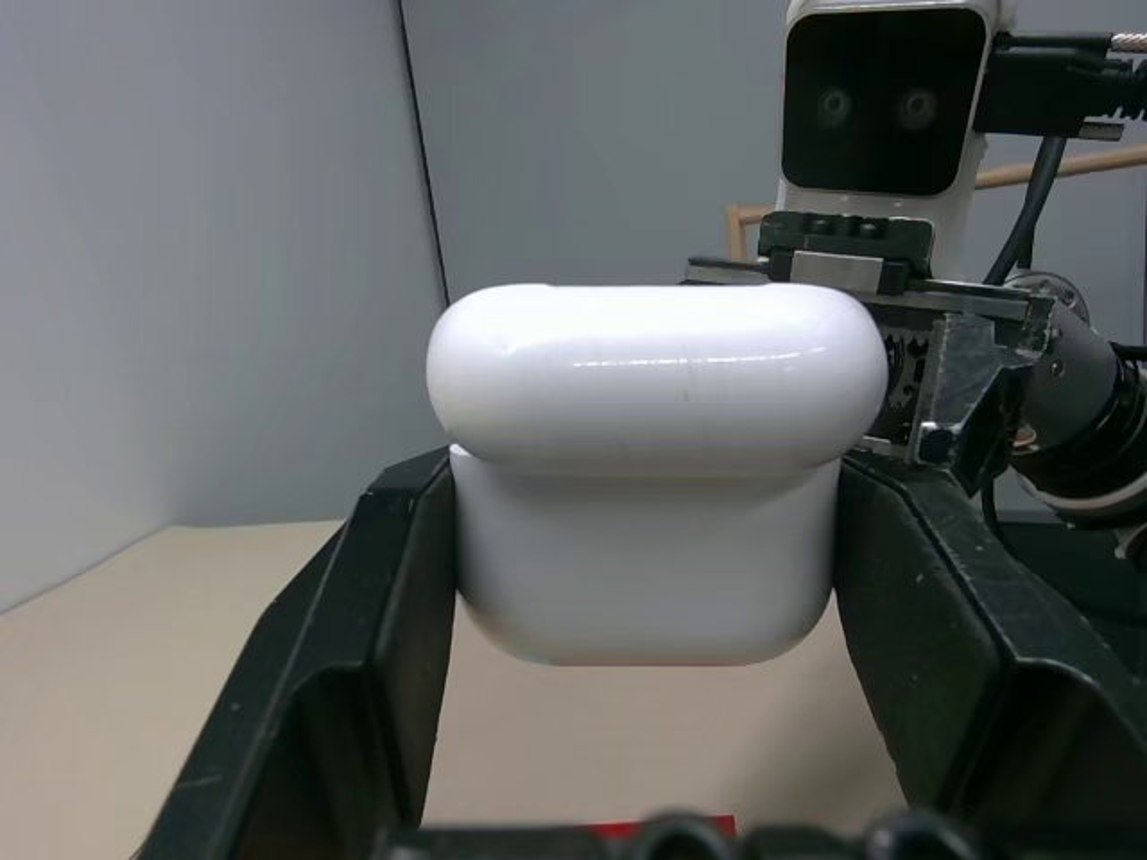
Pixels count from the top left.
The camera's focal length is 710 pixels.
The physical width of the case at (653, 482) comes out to 4.7 centimetres.
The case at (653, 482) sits 8.4 centimetres from the camera.
